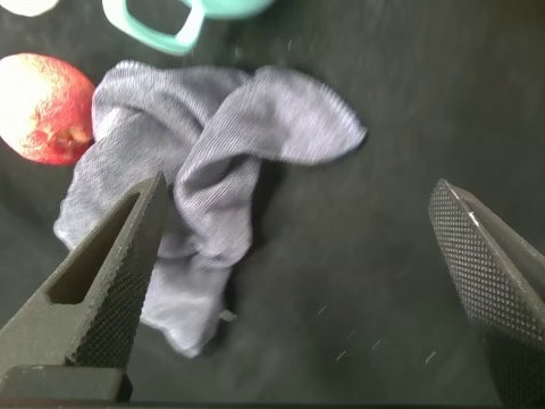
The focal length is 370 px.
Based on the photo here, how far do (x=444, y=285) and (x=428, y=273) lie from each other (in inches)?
0.45

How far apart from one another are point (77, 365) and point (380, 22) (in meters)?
0.218

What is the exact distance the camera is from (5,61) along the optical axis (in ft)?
0.766

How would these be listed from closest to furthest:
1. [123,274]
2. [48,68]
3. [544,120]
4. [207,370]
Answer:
[123,274] < [544,120] < [48,68] < [207,370]

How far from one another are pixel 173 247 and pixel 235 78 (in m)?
0.113

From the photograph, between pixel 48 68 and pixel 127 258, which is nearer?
pixel 127 258

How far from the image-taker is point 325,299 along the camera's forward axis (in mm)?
242

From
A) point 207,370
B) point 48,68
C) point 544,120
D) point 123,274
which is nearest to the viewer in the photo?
point 123,274

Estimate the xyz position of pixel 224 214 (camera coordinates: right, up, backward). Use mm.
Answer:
(-29, -6, -225)

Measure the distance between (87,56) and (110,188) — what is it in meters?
0.135

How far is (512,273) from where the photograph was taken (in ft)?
0.283

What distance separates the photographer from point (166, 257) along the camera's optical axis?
9.28 inches

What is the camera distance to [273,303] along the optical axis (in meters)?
0.255

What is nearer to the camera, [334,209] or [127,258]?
[127,258]

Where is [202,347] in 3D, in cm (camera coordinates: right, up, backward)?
(-5.3, -10.8, -27.7)

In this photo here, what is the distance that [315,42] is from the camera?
0.222 metres

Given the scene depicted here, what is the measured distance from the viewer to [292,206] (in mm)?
240

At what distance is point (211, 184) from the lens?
0.735ft

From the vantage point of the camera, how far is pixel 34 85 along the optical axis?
0.227m

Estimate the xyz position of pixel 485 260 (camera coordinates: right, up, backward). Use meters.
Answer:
(0.056, -0.015, -0.096)

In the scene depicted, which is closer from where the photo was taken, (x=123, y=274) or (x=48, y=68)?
(x=123, y=274)

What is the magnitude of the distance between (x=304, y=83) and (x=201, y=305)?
15.5 cm

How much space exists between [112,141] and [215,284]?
0.112 meters
